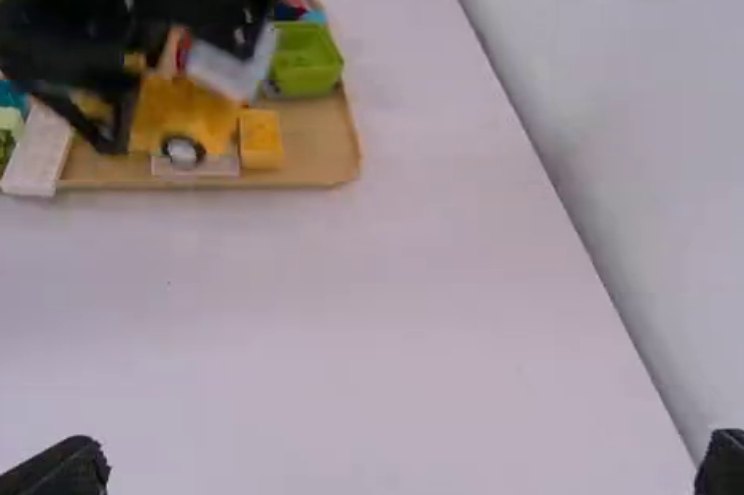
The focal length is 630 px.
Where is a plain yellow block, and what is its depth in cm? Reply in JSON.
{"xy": [260, 139], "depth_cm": 49.7}
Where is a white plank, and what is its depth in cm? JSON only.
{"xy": [39, 152], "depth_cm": 44.3}
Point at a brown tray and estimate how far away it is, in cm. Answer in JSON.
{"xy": [330, 158], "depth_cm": 53.5}
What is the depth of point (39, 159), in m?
0.44
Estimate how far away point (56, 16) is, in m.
0.30
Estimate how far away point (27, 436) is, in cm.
35.2
